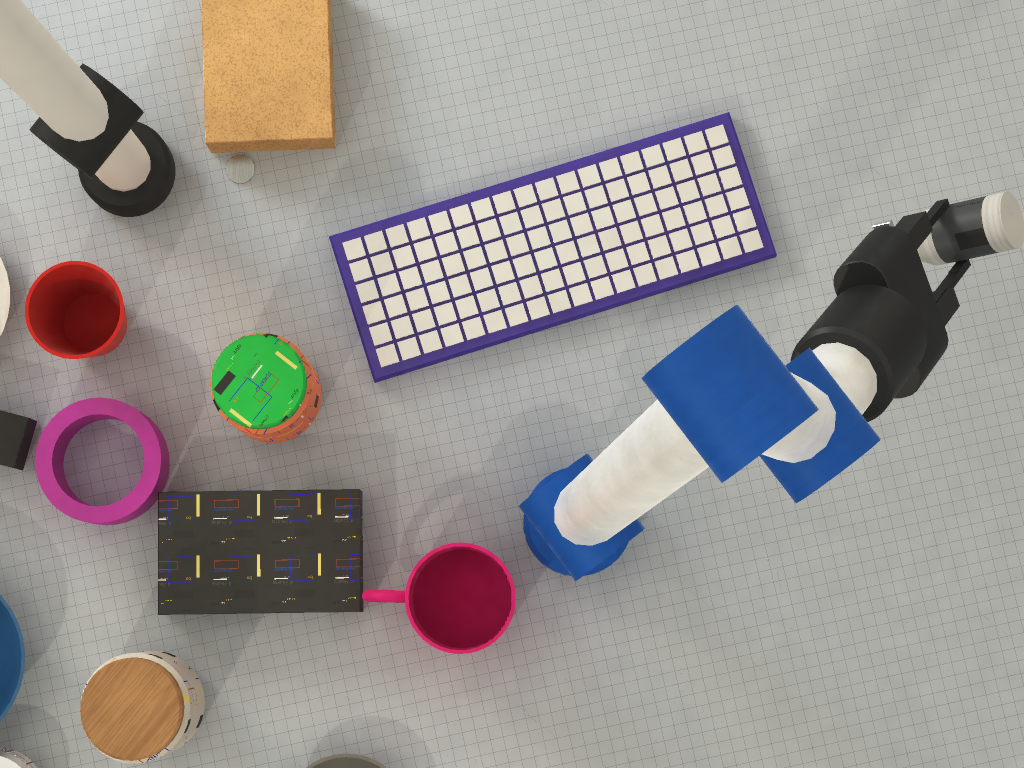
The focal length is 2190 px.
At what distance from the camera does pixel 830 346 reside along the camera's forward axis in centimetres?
145.8

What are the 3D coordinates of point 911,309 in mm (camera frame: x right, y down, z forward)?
(274, -51, 1501)

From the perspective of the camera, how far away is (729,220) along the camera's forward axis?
1854 mm

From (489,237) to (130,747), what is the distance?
51.4 centimetres

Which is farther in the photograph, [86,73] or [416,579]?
[416,579]

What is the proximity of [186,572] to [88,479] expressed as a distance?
0.411ft

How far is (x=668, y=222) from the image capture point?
185.4 cm

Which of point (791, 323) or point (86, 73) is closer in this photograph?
point (86, 73)

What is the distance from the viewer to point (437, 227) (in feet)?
6.08

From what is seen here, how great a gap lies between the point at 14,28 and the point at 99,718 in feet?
1.88

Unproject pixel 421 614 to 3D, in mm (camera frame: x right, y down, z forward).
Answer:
(-76, 193, 1832)

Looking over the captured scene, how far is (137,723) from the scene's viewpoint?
67.40 inches

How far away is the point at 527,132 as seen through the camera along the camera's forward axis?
6.162 feet

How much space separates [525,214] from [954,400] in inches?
15.63

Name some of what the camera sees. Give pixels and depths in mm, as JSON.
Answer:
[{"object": "bottle", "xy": [974, 230], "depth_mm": 1635}]

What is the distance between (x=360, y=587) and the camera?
5.910 ft

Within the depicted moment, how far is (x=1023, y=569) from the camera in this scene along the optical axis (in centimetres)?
184.3

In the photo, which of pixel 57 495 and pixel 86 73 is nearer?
pixel 86 73
